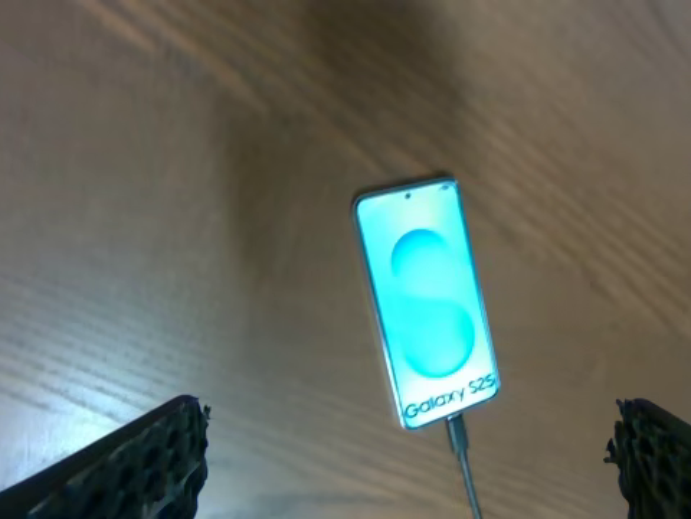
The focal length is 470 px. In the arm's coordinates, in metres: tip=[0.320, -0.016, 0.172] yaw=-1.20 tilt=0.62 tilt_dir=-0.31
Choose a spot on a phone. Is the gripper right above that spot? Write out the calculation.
Phone: pixel (426, 296)
Spot straight below the gripper: (273, 323)
Offset right in the picture ≈ 0.089 m
Offset up in the picture ≈ 0.015 m
Picture right, in the arm's axes = (cos(yaw), sin(yaw)) = (cos(-1.20), sin(-1.20)) = (0.362, -0.932)
Picture up, in the arm's axes = (-sin(yaw), cos(yaw)) = (0.932, 0.362)
Move = offset right × picture right + offset up × picture up = 0.089 × (0.362, -0.932) + 0.015 × (0.932, 0.362) = (0.046, -0.078) m
New position = tip + move = (0.320, -0.016) + (0.046, -0.078) = (0.366, -0.094) m
Length of the move = √(0.046² + (-0.078)²) = 0.091 m
Lined up (within 0.02 m)? 0.091 ≥ 0.02, so no
